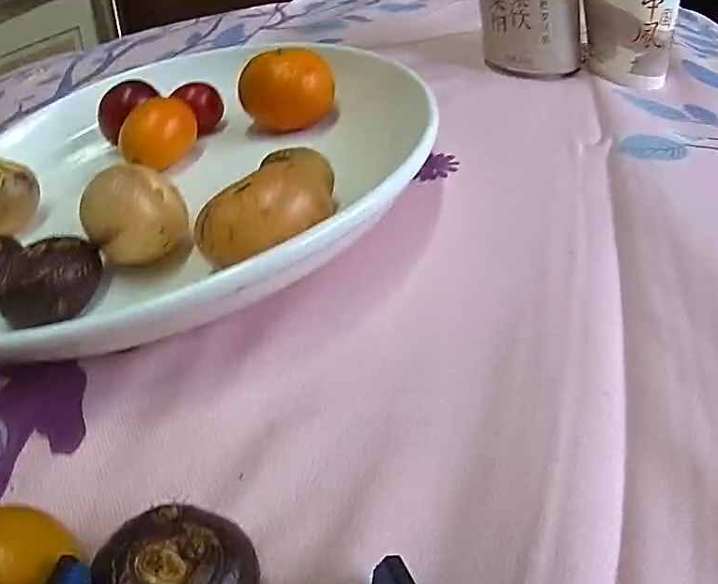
Operator: What is the depth value of the surface at [113, 142]? Use inches.
Robot: 11.5in.
Operator: How much distance lies between the surface at [660, 76] and the surface at [615, 450], point to point? Use inches.
Robot: 11.2in or so.
Operator: What's the range from the camera to the surface at [660, 76]? Use inches.
Robot: I'd estimate 12.5in.
